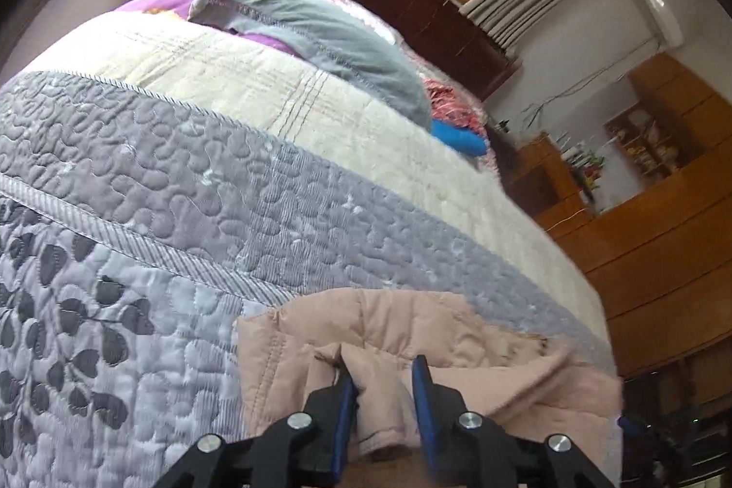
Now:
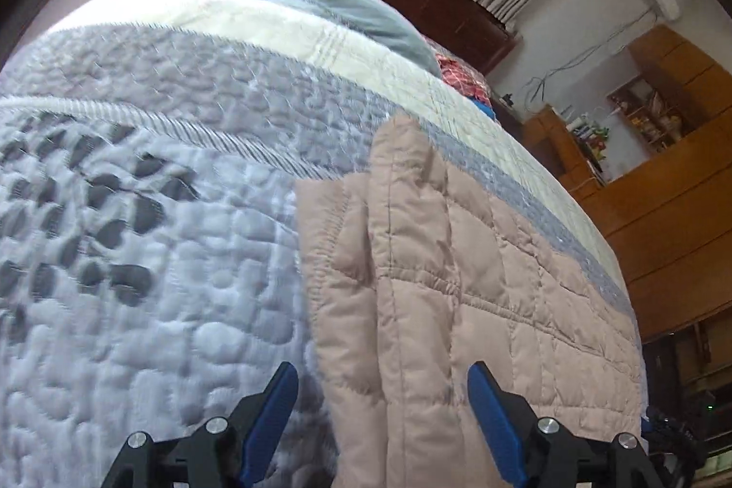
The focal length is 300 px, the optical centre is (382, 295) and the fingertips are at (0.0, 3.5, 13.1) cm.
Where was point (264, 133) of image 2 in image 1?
[214, 247]
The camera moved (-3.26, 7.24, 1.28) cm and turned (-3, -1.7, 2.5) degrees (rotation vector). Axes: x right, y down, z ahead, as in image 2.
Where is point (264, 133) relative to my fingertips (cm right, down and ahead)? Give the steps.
Match in image 1: (214, 247)
Lens distortion: too large to triangulate
Depth ~ 17.3 cm
Right of the camera ~ -8.1 cm
Down from the camera ~ -11.1 cm
Offset = (right, down, depth) - fingertips = (-8.1, -11.1, 17.3) - (0.0, 3.5, 13.1) = (-8.1, -14.6, 4.2) cm
Is that point where the fingertips would close? no
